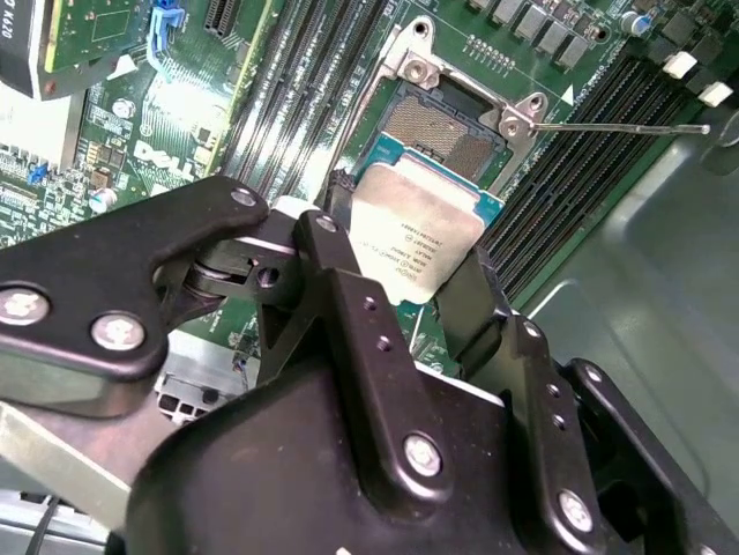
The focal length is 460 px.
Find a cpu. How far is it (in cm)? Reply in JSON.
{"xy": [418, 237], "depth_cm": 14.5}
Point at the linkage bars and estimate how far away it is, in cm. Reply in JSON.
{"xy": [81, 303], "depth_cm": 6.1}
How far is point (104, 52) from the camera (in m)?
0.136
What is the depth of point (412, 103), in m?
0.184
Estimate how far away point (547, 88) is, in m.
0.183
